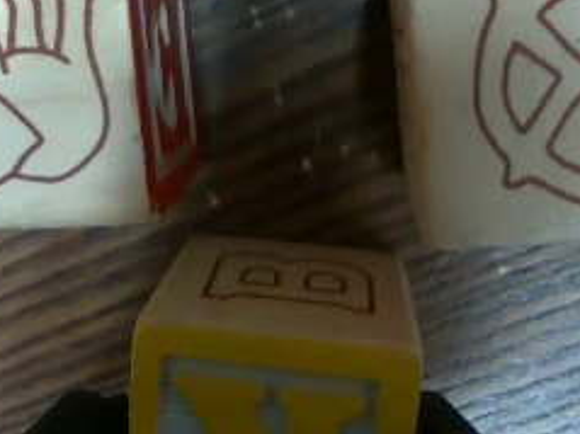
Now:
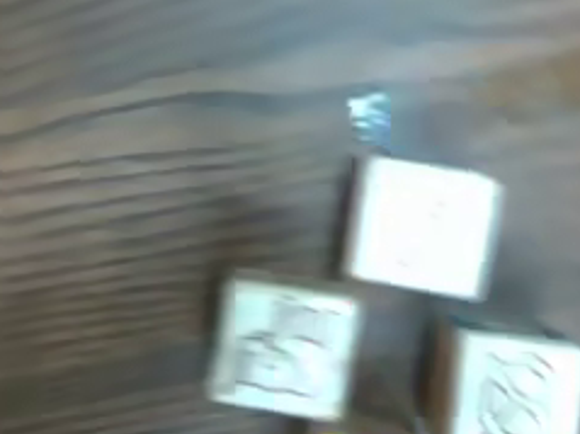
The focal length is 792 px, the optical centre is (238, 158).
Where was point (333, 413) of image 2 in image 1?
[134, 202]
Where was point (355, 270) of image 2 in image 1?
out of view
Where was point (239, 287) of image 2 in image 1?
out of view
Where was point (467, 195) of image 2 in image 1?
out of view
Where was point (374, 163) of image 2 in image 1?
out of view
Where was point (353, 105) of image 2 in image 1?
out of view
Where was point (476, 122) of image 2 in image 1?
out of view
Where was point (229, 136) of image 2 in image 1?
out of view
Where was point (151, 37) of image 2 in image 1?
out of view
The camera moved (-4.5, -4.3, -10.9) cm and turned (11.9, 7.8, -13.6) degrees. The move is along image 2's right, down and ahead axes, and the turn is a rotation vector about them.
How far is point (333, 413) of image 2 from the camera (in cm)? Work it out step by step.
Same point in image 1: (134, 202)
Lens distortion: small
Without the rotation = (134, 202) rotated by (-11.9, -7.8, 13.6) degrees = (-11, 333)
Parallax in x = -11 - 333 = -344 px
Pixels from centre = -11 - 238 = -249 px
Depth = (focal length * move right - pixels from centre * move ahead) / parallax = (792 * (-4.5) - (-249) * (-10.9)) / (-344) = (-3564 - 2714.1) / (-344) = -6278.1 / (-344) = 18.3 cm
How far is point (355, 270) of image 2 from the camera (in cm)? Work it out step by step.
Same point in image 1: out of view, so can't triangulate
Depth ≈ 18.4 cm
